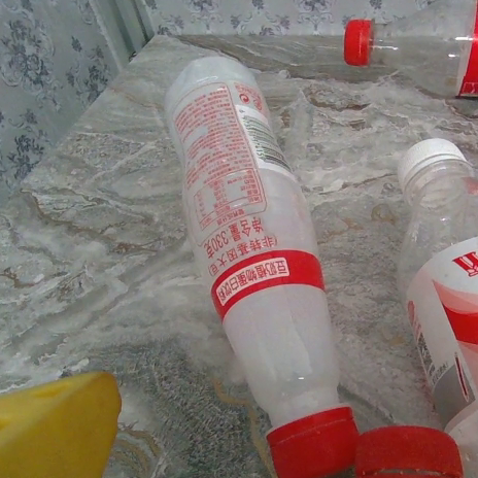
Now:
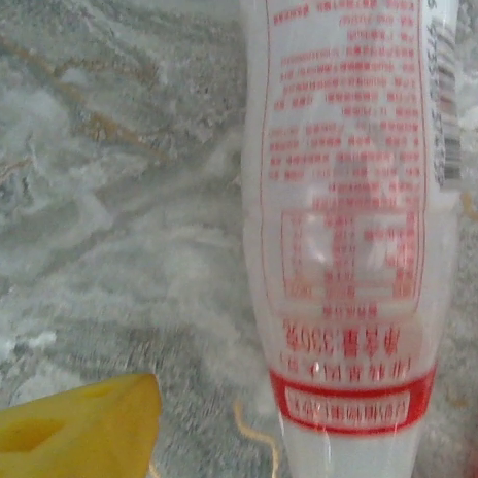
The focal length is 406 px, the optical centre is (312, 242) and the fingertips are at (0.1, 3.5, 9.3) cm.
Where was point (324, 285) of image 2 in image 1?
[215, 210]
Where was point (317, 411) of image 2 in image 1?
[233, 287]
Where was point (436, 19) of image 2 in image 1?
[247, 115]
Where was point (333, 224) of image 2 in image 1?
[213, 185]
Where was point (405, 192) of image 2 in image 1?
[243, 162]
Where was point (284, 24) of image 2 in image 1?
[186, 139]
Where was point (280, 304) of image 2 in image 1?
[200, 236]
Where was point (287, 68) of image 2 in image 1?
[189, 151]
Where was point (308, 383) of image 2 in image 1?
[223, 271]
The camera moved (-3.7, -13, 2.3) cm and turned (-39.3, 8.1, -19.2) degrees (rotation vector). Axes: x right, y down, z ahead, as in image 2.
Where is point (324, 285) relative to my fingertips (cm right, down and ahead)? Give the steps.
In image 1: (215, 210)
Lens distortion: small
With the camera's turn undone = (215, 210) rotated by (39.3, -8.1, 19.2) degrees = (181, -223)
Parallax in y = -223 − 285 = -508 px
Pixels from centre = -223 − 242 = -465 px
Depth = (focal length × move down − pixels from centre × move ahead) / parallax = (406 × (-13) − (-465) × 2.3) / (-508) = (-5278 − (-1069.5)) / (-508) = -4208.5 / (-508) = 8.3 cm
Right of the camera = (x − centre x) × depth / focal length = (324 − 312) × 8.3 / 406 = 0.2 cm
Down from the camera = (y − centre y) × depth / focal length = (285 − 242) × 8.3 / 406 = 0.9 cm
From the fingertips = (right, down, depth) − fingertips = (0.2, 0.9, 8.3) − (0.1, 3.5, 9.3) = (0.1, -2.6, -1.0) cm
Between the fingers? no
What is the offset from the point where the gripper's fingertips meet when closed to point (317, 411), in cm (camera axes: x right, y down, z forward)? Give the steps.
In image 1: (233, 287)
Lens distortion: small
With the camera's turn undone = (233, 287) rotated by (39.3, -8.1, 19.2) degrees = (189, -73)
Parallax in y = -73 − 411 = -484 px
Pixels from centre = -73 − 242 = -315 px
Depth = (focal length × move down − pixels from centre × move ahead) / parallax = (406 × (-13) − (-315) × 2.3) / (-484) = (-5278 − (-724.5)) / (-484) = -4553.5 / (-484) = 9.4 cm
Right of the camera = (x − centre x) × depth / focal length = (317 − 312) × 9.4 / 406 = 0.1 cm
Down from the camera = (y − centre y) × depth / focal length = (411 − 242) × 9.4 / 406 = 3.9 cm
From the fingertips = (right, down, depth) − fingertips = (0.1, 3.9, 9.4) − (0.1, 3.5, 9.3) = (0.0, 0.4, 0.1) cm
Between the fingers? yes
